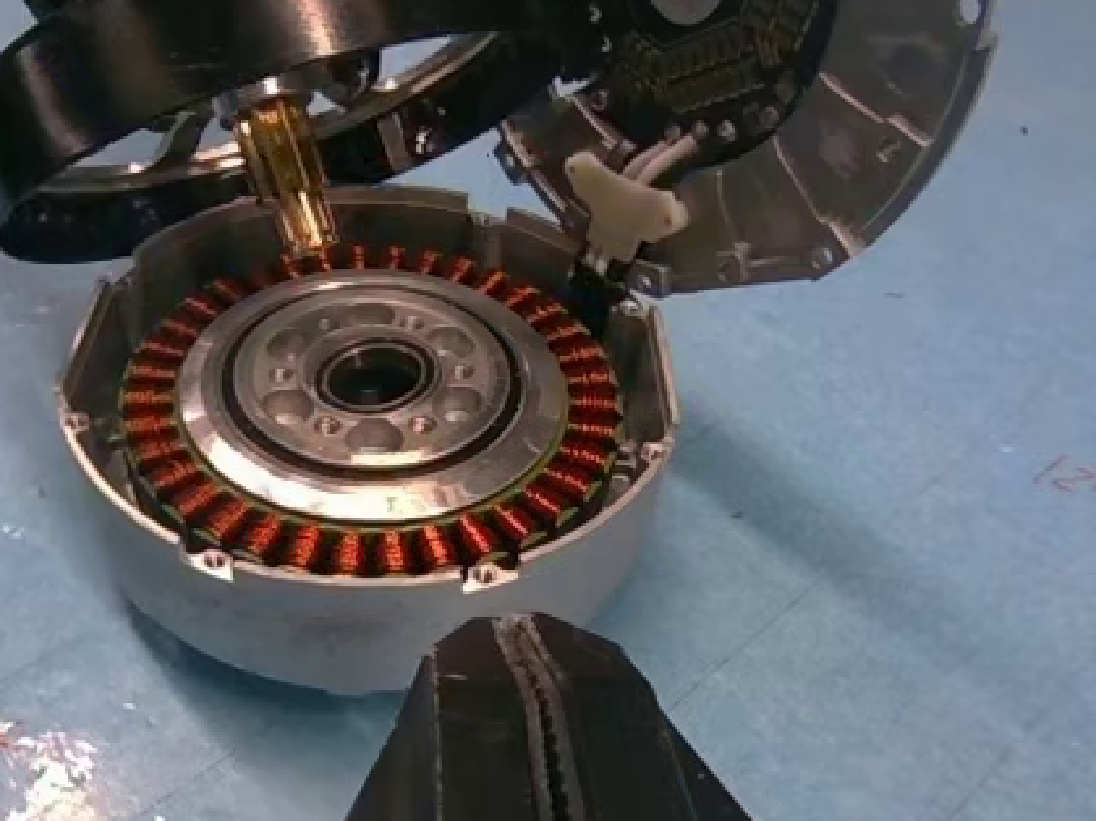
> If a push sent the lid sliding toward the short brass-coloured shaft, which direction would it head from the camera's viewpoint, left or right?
Left
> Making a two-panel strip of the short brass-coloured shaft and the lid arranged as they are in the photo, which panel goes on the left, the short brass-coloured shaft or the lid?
The short brass-coloured shaft
